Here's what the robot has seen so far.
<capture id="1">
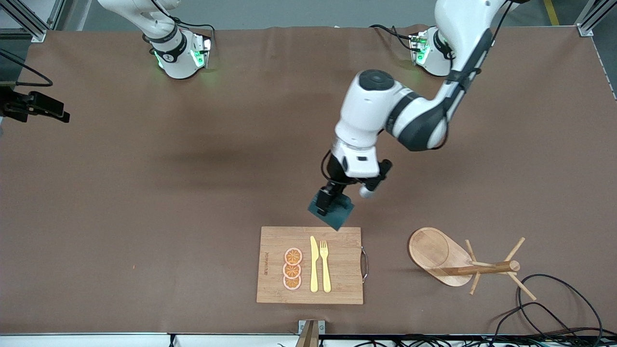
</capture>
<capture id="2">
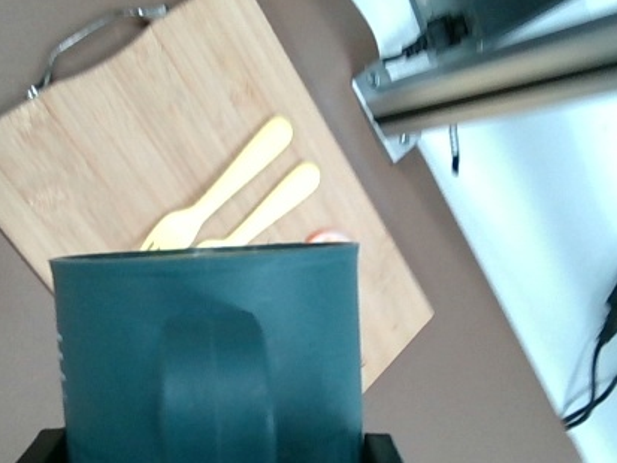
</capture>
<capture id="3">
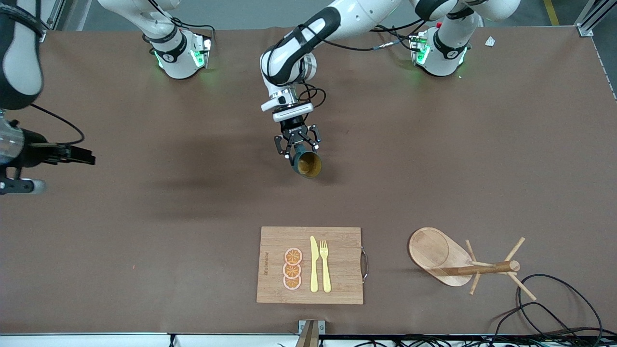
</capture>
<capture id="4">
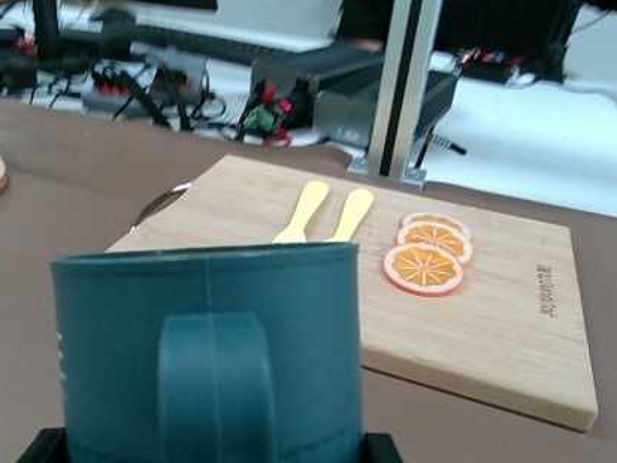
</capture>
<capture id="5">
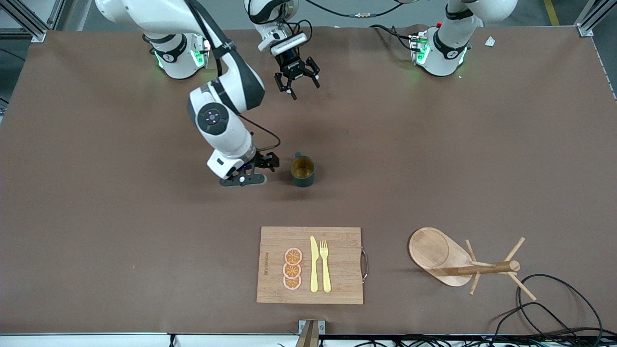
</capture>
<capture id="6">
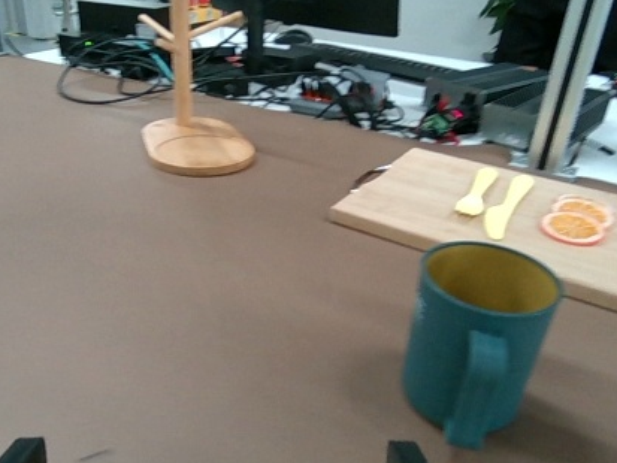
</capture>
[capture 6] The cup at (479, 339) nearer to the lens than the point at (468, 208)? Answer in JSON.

{"answer": true}

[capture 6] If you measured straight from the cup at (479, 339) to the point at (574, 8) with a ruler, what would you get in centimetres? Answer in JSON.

{"answer_cm": 53.3}

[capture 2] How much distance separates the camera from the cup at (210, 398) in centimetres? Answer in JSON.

{"answer_cm": 10.0}

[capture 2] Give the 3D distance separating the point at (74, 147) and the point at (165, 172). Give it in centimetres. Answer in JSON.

{"answer_cm": 6.1}

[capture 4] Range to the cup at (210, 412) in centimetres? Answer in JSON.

{"answer_cm": 9.9}

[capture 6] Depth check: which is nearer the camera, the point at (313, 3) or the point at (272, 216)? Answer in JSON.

{"answer": "point at (272, 216)"}

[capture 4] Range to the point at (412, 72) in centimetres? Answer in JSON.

{"answer_cm": 55.8}

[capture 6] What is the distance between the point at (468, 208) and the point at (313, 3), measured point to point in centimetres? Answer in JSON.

{"answer_cm": 71.9}

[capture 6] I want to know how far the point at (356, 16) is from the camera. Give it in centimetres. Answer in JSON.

{"answer_cm": 113.6}

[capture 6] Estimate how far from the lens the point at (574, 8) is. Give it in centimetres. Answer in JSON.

{"answer_cm": 69.9}

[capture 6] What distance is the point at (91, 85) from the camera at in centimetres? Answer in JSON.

{"answer_cm": 106.2}

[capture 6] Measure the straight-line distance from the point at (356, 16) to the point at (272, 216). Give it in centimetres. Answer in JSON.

{"answer_cm": 65.9}

